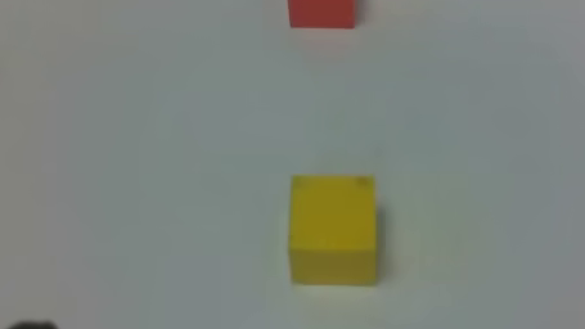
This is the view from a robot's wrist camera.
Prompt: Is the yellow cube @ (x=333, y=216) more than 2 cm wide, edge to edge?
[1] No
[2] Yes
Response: [2] Yes

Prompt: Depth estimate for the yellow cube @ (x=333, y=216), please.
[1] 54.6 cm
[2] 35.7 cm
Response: [2] 35.7 cm

